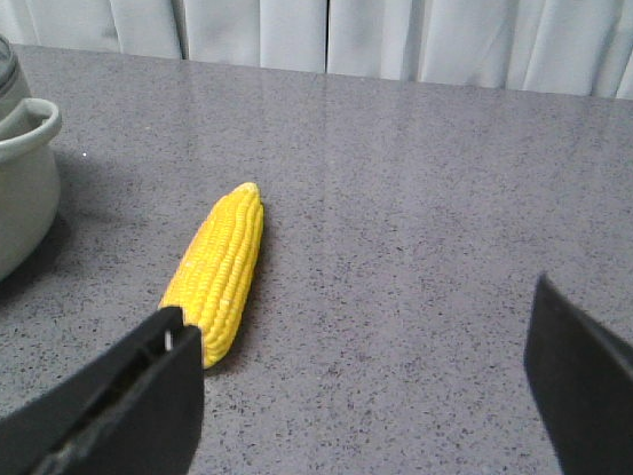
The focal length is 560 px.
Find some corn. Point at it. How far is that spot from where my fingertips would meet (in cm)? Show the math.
Where the fingertips would meet: pixel (364, 341), depth ≈ 11.7 cm
Corn: pixel (210, 283), depth ≈ 35.6 cm
Ahead = object depth − fingertip depth = 35.6 − 11.7 = 23.9 cm
Right of the fingertips ≈ -9.2 cm
Down from the fingertips ≈ 2.9 cm
Straight-line distance = √(ahead² + right² + down²) = √(23.9² + (-9.2)² + 2.9²) = 25.8 cm
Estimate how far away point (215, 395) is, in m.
0.34
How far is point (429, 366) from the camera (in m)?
0.37
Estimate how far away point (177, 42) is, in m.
0.78
